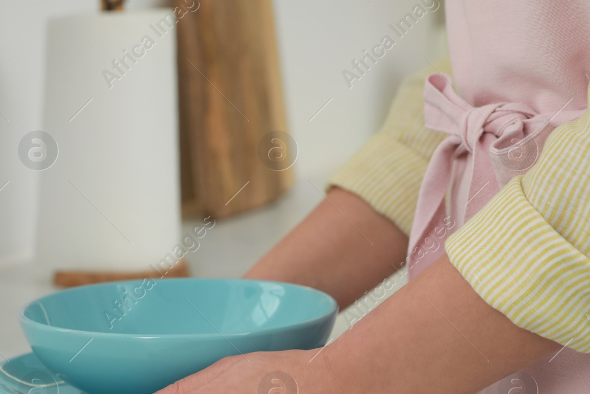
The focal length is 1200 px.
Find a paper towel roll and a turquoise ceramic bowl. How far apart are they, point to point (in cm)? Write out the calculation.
Paper towel roll: at (111, 142), depth ≈ 110.5 cm
Turquoise ceramic bowl: at (166, 330), depth ≈ 79.7 cm
Gap in the image plane ≈ 16.5 cm
Depth gap = 110.5 - 79.7 = 30.8 cm
Total distance = √(gap in the image plane² + depth gap²) = √(16.5² + 30.8²) = 34.9 cm
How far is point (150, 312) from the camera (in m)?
0.796
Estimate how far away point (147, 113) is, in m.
1.121
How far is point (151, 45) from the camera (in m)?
1.112
